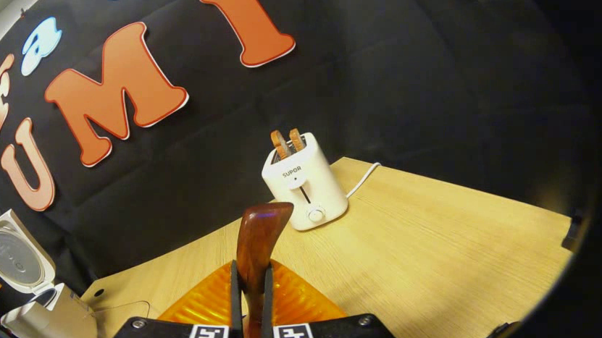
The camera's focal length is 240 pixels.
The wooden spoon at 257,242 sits 4.4 in from the camera.
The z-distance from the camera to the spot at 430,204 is 14.5 in.
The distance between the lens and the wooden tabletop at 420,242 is 12.2 in.
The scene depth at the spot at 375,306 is 9.5 in.
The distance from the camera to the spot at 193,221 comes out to 23.7 in.
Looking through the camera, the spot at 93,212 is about 19.0 in away.
